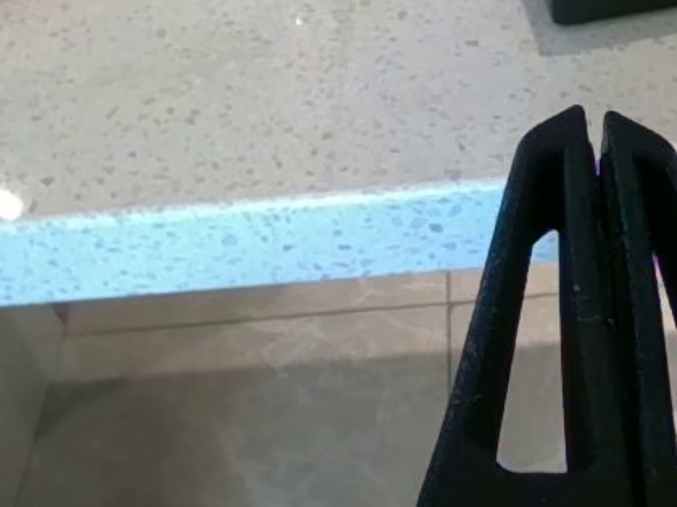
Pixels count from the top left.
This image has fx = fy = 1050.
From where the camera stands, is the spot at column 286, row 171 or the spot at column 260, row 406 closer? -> The spot at column 286, row 171
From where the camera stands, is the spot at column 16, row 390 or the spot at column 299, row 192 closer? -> The spot at column 299, row 192
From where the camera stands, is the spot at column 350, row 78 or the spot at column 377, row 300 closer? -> The spot at column 350, row 78
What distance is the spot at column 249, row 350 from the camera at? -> 1.36 meters
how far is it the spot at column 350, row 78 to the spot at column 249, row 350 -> 1.04 meters
